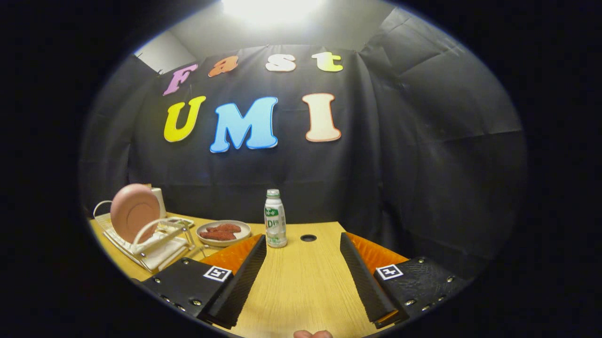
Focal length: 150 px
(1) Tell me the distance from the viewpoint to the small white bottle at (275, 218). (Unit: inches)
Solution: 16.0 inches
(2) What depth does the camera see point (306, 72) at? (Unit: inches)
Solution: 27.5 inches
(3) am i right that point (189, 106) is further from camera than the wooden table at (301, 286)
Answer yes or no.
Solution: yes
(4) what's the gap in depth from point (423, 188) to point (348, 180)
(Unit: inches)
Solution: 9.4 inches
